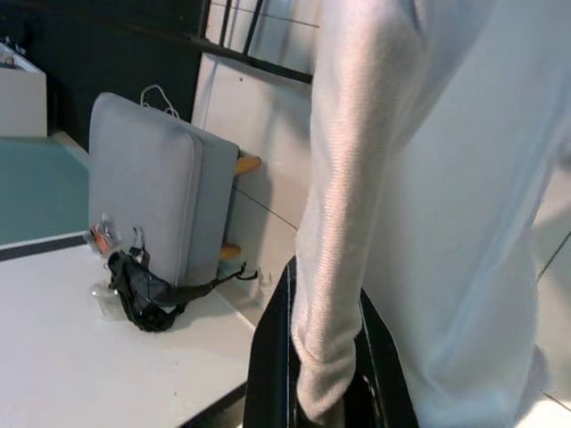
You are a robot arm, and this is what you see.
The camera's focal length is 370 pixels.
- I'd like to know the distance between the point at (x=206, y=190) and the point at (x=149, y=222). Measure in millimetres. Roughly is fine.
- 170 mm.
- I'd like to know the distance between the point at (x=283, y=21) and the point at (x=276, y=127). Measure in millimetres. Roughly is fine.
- 277 mm.
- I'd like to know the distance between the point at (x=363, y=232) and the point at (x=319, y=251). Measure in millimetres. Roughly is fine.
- 9 mm.
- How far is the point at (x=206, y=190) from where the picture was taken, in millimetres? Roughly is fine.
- 931 mm.
